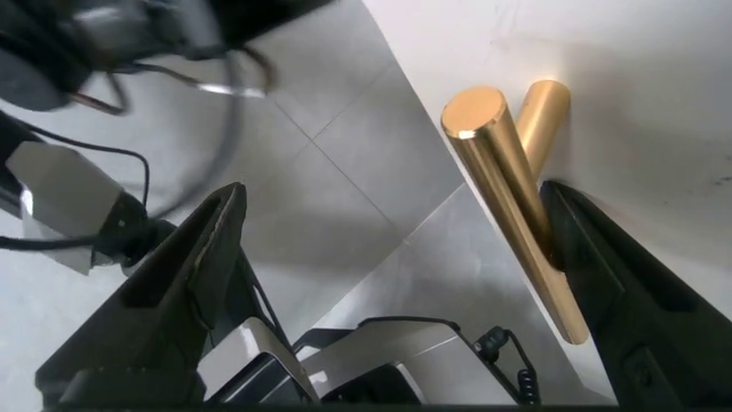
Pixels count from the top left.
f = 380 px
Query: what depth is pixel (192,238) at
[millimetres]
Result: 92 mm
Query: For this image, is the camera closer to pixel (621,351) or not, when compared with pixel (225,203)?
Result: yep
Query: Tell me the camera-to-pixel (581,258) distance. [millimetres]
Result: 96 mm
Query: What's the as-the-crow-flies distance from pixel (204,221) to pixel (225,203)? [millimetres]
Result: 10 mm
